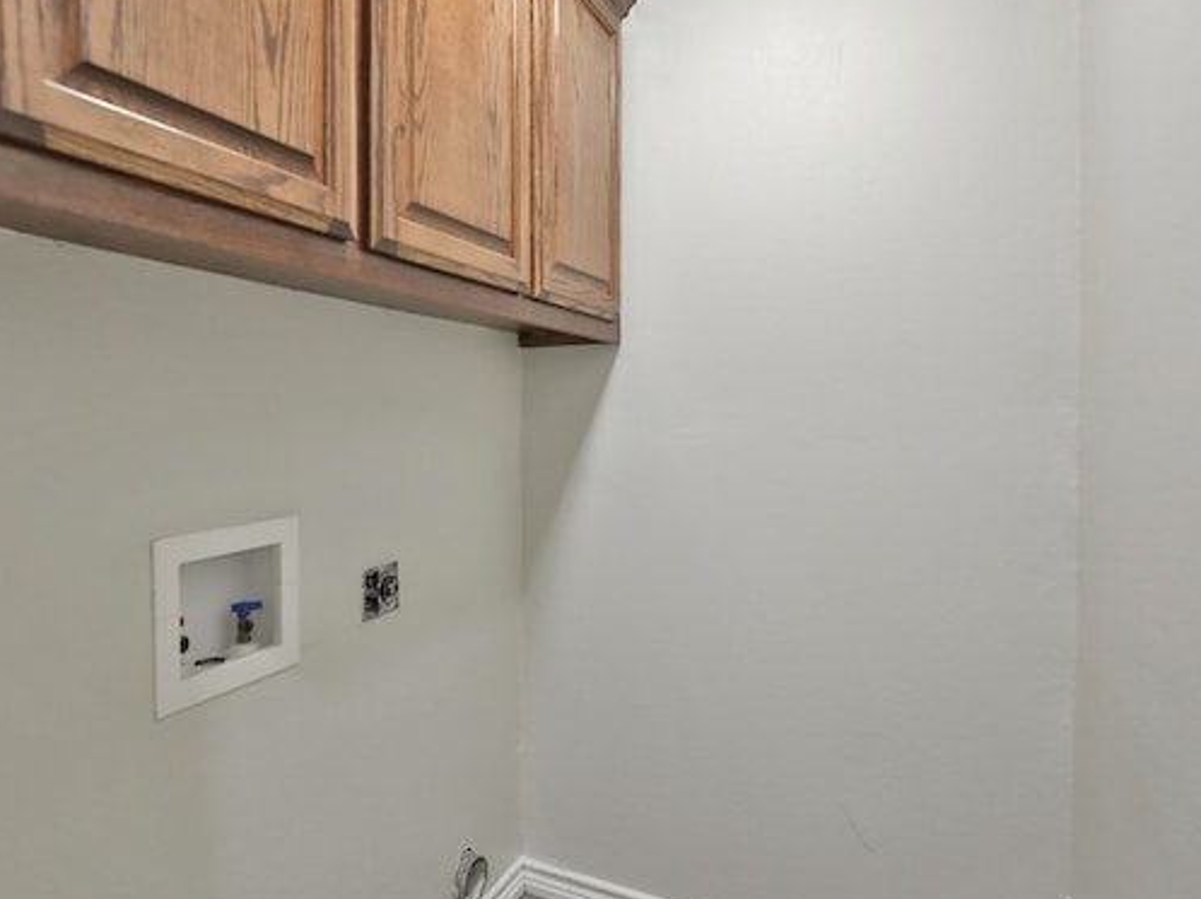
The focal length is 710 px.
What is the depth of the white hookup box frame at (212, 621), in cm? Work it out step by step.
Edges: (295, 517), (157, 718)
Physical size ~ 38.0 cm
Apparent size = sqrt((295 - 157)**2 + (718 - 517)**2) = 244 px
Depth = focal length * physical size / apparent size = 710 * 38.0 / 244 = 110.6 cm
